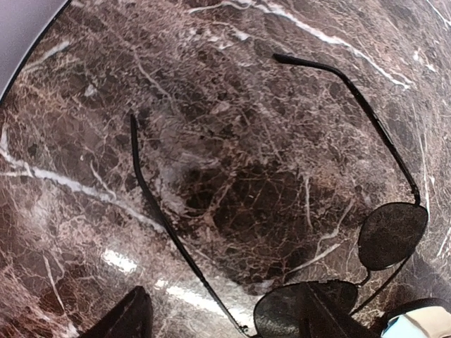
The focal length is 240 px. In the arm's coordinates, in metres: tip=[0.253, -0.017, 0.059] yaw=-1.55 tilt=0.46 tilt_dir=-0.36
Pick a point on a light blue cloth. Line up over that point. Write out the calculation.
Light blue cloth: pixel (403, 327)
Going straight down, the gripper lands at: (209, 258)
Error right in the picture ≈ 0.184 m
Error up in the picture ≈ -0.104 m
Picture right, in the arm's axes = (cos(yaw), sin(yaw)) = (cos(-1.55), sin(-1.55)) = (0.021, -1.000)
Picture up, in the arm's axes = (-sin(yaw), cos(yaw)) = (1.000, 0.021)
Move = error right × picture right + error up × picture up = 0.184 × (0.021, -1.000) + (-0.104) × (1.000, 0.021) = (-0.100, -0.186) m
Target = tip + move = (0.253, -0.017) + (-0.100, -0.186) = (0.153, -0.203) m
Length of the move = √((-0.100)² + (-0.186)²) = 0.211 m
Lined up already (within 0.02 m)? 0.211 ≥ 0.02, so no
